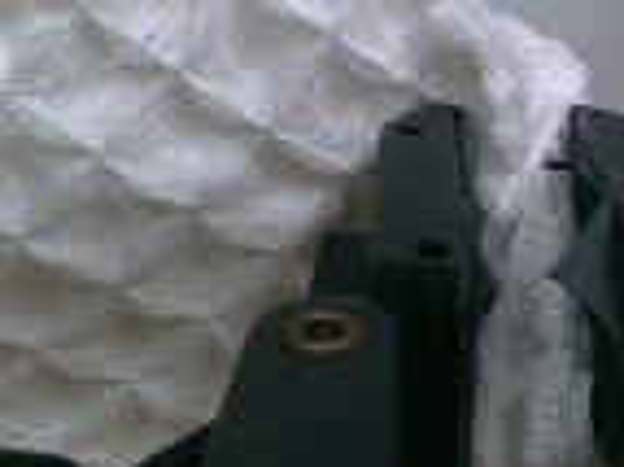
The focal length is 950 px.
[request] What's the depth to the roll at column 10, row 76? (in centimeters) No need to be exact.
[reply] 9
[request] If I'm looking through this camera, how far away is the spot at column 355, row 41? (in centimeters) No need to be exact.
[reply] 10
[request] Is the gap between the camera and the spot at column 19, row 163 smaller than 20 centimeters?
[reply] yes
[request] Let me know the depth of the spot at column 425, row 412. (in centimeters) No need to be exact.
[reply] 8
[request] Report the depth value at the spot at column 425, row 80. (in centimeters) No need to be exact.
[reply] 10
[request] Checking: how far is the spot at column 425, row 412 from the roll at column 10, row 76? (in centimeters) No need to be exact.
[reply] 5
